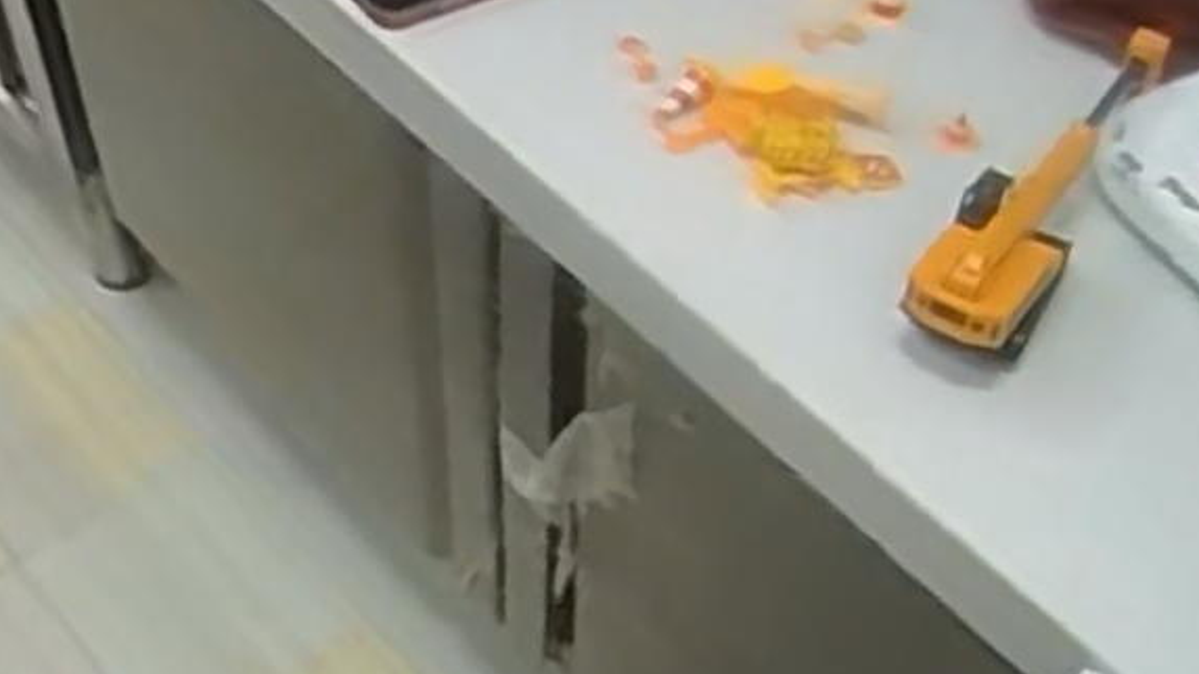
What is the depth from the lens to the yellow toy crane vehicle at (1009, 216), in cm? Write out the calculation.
Edge pixels: (1147, 28), (972, 357)
Actual size across the view: about 21.1 cm
Size in pixels = sqrt((1147 - 972)^2 + (357 - 28)^2) = 373 px
Focal length: about 1650 px
Depth = focal length * actual size / size in pixels = 1650 * 21.1 / 373 = 93.3 cm
